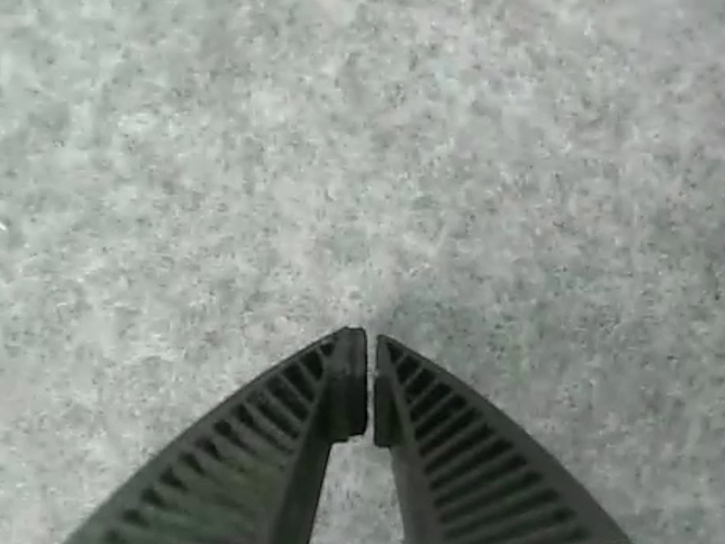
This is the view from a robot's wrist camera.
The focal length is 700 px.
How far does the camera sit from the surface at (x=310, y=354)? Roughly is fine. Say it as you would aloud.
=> twelve centimetres
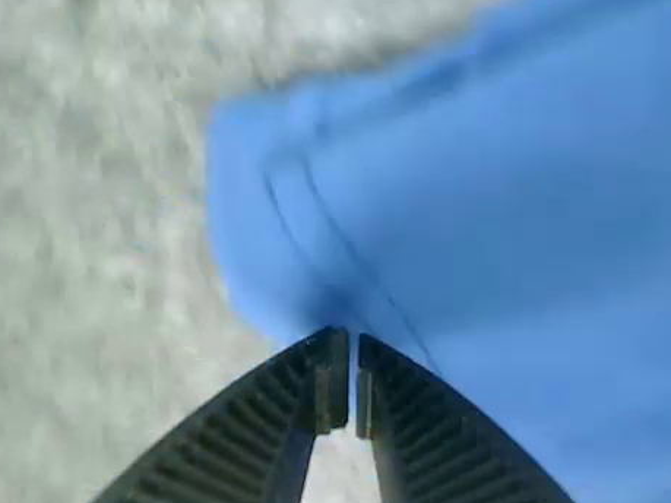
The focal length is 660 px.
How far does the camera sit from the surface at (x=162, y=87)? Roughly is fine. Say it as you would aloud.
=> fourteen centimetres
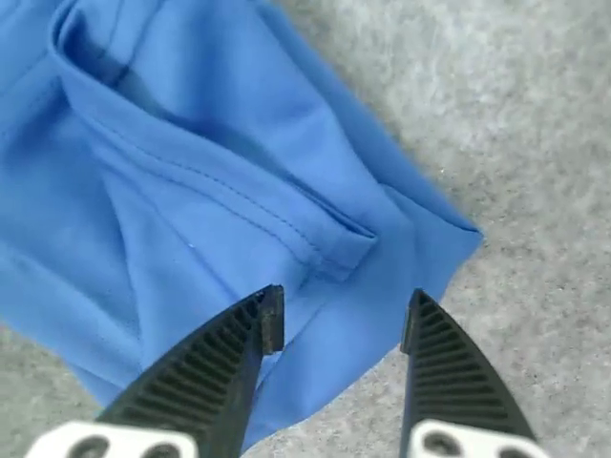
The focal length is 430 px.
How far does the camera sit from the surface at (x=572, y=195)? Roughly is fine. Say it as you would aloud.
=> sixteen centimetres
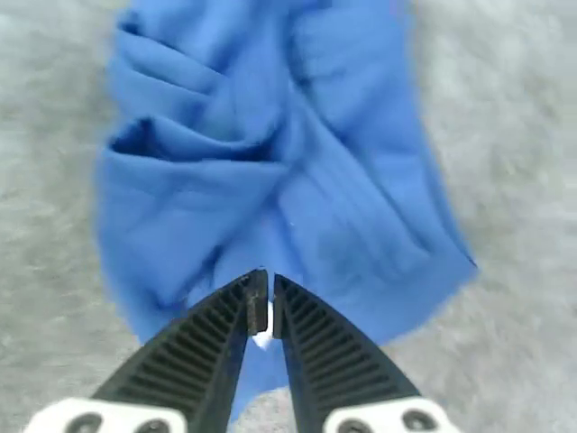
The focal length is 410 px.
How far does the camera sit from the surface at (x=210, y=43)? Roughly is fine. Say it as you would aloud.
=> sixteen centimetres
